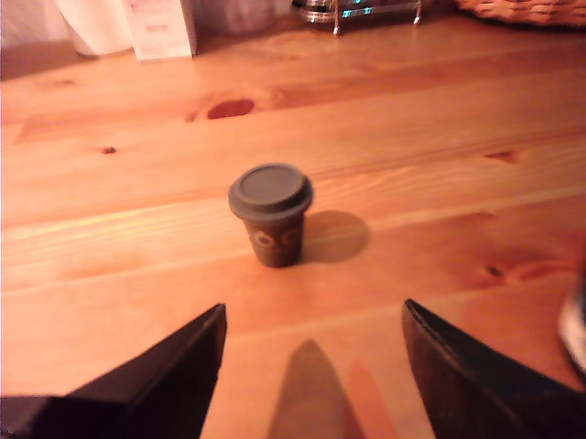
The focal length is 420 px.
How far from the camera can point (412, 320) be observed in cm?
11.9

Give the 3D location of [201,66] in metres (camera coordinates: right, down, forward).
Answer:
(-0.082, -0.141, 0.382)

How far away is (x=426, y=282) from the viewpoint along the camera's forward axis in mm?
183

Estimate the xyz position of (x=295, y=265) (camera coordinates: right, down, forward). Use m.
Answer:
(0.002, 0.022, 0.195)

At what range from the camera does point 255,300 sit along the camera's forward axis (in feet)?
0.594

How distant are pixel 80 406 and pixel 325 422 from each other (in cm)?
9.7

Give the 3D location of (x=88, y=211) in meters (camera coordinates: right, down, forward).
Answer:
(-0.114, -0.004, 0.234)

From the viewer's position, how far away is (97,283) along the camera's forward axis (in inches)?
7.65

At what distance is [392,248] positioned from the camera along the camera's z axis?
0.200 metres

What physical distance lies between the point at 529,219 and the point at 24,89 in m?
0.406

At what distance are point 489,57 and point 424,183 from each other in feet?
0.650

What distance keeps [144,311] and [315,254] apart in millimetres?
81

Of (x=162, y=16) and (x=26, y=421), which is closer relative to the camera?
(x=26, y=421)

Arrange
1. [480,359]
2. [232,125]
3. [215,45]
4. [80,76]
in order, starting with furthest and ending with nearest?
[215,45] > [80,76] > [232,125] > [480,359]

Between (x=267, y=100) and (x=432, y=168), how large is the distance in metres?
0.144

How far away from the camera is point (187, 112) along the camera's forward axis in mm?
317

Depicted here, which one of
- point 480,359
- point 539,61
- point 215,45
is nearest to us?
point 480,359

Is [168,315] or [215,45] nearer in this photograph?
[168,315]

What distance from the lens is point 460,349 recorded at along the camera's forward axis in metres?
0.096

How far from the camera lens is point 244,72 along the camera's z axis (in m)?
0.366

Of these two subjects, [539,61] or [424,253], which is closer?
[424,253]

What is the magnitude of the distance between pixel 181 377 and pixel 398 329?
9.7 cm

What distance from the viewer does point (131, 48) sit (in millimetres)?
425
